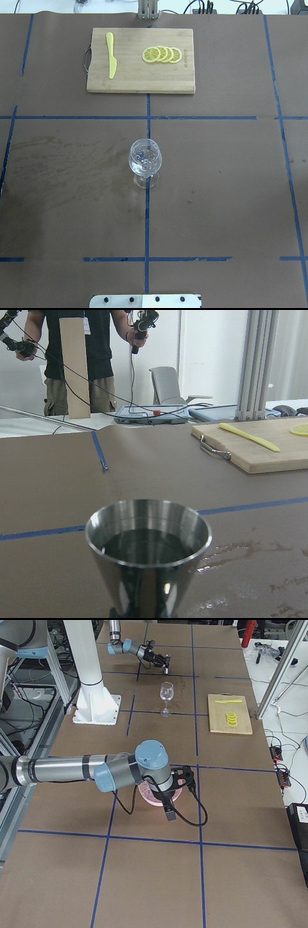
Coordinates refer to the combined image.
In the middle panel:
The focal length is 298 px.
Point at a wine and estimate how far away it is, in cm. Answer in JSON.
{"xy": [147, 547], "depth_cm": 20.3}
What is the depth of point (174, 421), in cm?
114.3
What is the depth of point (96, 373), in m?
1.65
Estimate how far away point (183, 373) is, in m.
2.64
